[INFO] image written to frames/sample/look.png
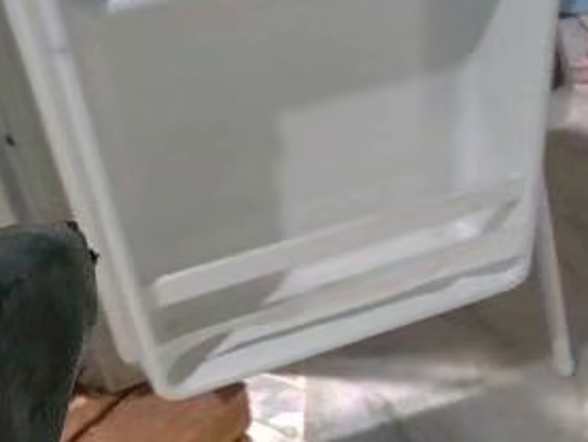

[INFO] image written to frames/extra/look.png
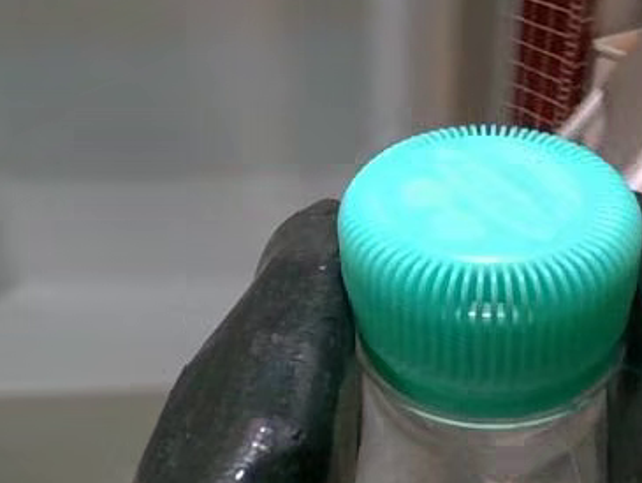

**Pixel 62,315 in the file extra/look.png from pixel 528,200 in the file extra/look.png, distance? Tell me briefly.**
It's about 37.2 cm.

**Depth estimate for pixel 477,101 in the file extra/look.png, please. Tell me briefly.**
27.3 cm, roughly.

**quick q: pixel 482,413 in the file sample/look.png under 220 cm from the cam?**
Yes.

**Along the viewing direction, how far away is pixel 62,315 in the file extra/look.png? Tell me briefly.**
Maybe 40.4 cm.

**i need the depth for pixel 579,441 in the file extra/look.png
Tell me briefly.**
Approximately 7.3 cm.

